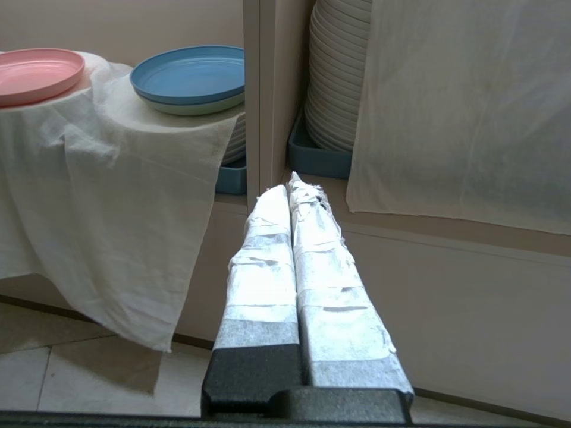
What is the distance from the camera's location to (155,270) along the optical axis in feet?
1.81

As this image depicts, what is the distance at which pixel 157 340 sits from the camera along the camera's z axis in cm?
59.5

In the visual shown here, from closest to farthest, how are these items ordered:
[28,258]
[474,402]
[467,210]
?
[467,210]
[28,258]
[474,402]

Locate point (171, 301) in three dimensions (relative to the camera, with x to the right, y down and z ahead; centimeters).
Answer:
(-17.5, 13.4, 57.4)

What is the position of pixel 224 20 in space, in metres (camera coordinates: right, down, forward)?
(-0.108, -0.344, 0.671)

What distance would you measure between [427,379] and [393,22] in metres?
0.55

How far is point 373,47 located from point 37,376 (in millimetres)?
808

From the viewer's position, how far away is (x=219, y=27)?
26.79 inches

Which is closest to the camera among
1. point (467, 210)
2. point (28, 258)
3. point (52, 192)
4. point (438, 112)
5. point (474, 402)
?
point (438, 112)

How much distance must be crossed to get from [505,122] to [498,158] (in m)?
0.04

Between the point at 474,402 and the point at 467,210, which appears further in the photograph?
the point at 474,402

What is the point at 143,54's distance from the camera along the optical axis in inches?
28.95

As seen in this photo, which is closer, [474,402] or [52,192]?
[52,192]

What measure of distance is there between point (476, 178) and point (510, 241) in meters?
0.08

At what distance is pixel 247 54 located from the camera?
35.8 centimetres

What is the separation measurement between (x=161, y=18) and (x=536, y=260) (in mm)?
700

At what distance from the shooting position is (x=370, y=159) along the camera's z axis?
0.49 m

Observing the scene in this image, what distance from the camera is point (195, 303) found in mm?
648

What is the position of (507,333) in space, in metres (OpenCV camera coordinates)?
(0.298, 0.162, 0.532)

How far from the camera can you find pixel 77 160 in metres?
0.49

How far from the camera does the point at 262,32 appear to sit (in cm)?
34.4

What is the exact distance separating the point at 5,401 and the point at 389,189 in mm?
776
